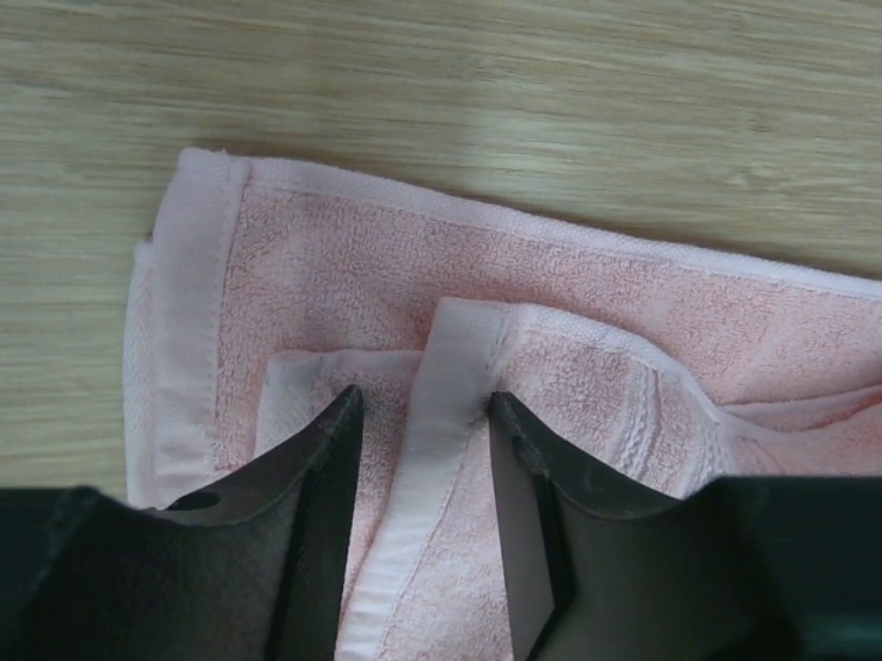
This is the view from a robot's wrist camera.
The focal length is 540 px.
[request] Quick check: fingertips to the pink towel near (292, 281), along the approach axis, how far (meters)?
[reply] 0.016 m
[request] The pink towel sits on which side of the fingers, left or right?
A) left B) right
[reply] A
